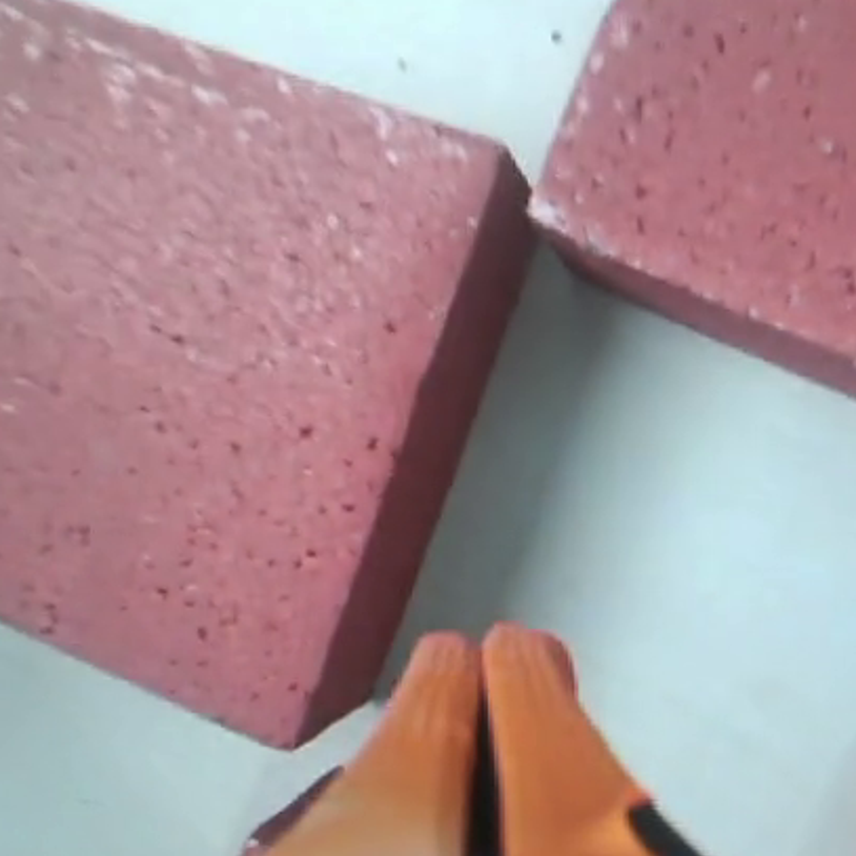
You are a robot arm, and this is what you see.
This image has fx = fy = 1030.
The vertical component of the brick @ (169,299)'s offset from the gripper axis, in the wrist image, is 1.0 inches up.
Ignoring sideways offset, the brick @ (169,299) is ahead of the fingertips along the tool axis by 3.8 inches.
